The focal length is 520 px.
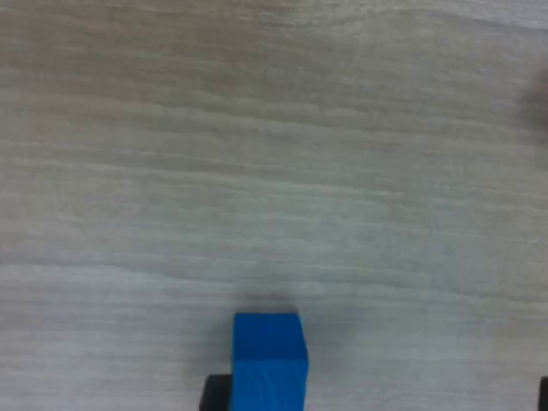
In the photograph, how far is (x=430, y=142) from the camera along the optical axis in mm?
176

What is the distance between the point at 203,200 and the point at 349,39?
0.07 meters

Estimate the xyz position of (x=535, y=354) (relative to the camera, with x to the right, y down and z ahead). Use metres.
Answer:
(0.109, 0.061, 0.220)

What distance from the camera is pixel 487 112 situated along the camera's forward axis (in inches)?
6.83

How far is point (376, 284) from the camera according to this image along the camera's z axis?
198 millimetres

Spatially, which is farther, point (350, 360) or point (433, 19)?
point (350, 360)

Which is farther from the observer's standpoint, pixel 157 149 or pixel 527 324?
pixel 527 324

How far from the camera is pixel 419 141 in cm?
17.5

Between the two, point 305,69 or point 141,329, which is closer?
point 305,69

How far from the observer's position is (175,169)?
17.1 cm

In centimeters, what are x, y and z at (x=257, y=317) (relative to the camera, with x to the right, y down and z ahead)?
(-0.6, 4.1, 19.6)

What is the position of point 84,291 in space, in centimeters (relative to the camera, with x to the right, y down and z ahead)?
(-6.7, 3.0, 18.7)

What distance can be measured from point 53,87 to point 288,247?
9.2cm

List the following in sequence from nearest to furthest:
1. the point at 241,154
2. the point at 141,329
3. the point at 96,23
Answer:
the point at 96,23
the point at 241,154
the point at 141,329

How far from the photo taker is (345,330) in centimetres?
20.6

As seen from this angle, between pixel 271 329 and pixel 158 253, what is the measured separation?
4.9cm

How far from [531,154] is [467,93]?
34 millimetres

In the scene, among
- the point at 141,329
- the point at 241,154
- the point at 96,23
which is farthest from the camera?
the point at 141,329

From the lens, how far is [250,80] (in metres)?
0.16

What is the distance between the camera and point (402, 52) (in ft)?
0.53

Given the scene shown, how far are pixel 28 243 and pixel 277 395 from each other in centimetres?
9.9

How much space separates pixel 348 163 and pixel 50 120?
9.5 centimetres

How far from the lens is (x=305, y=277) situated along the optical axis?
194 millimetres
